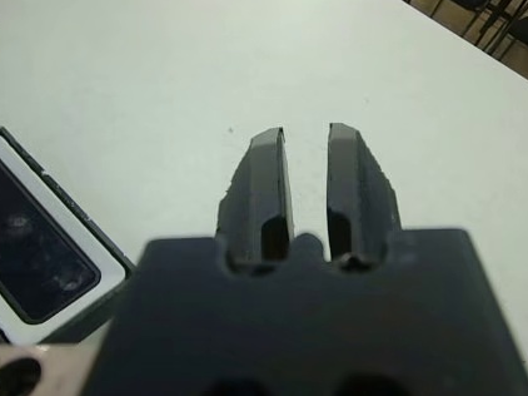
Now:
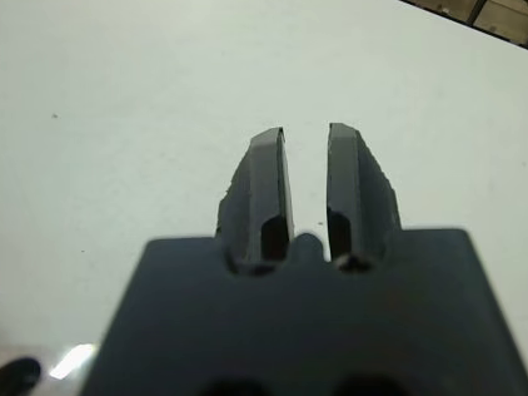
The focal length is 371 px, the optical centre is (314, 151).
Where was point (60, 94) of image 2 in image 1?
[235, 110]
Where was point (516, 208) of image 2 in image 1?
out of view
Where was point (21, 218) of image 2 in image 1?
[201, 224]
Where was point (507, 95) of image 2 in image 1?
out of view
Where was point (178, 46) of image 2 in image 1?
[331, 86]
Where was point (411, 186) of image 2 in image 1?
out of view
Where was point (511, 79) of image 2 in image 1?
out of view
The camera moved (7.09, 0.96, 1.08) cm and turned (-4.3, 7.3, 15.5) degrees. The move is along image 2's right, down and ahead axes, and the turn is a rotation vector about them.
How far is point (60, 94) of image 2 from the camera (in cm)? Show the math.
In image 1: (235, 110)
Lens distortion: small
Without the rotation = (235, 110) rotated by (4.3, -7.3, -15.5) degrees = (171, 110)
Parallax in x = 171 − 60 = 111 px
Pixels from centre = 171 − 314 = -143 px
Depth = (focal length × move right − pixels from centre × move ahead) ÷ parallax = (371 × 7.09 − (-143) × 1.08) ÷ 111 = (2630.39 − (-154.44)) ÷ 111 = 2784.83 ÷ 111 = 25.1 cm
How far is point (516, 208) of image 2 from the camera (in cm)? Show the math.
In image 1: out of view, so can't triangulate
Depth ≈ 27.3 cm
